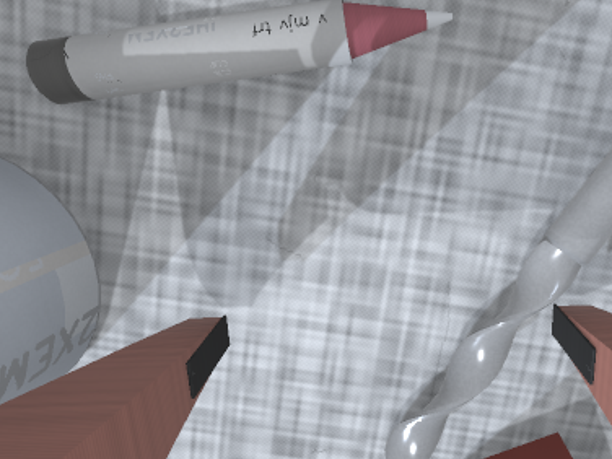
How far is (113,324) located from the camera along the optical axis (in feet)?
0.423

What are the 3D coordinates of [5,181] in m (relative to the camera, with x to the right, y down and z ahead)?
(-0.062, -0.010, 0.110)

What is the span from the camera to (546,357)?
4.37 inches

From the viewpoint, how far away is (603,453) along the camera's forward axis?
11.4 centimetres

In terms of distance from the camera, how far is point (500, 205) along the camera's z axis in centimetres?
10.4

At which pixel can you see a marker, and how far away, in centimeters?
(218, 48), 9.5 centimeters

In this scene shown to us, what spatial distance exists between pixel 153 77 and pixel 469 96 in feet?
0.225

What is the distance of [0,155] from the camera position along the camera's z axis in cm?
12.3

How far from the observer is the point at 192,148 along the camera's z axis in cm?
11.5

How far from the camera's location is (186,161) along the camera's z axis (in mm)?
116

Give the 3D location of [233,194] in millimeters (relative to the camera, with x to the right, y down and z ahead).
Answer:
(-16, -9, 115)

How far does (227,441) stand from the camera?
0.132 meters
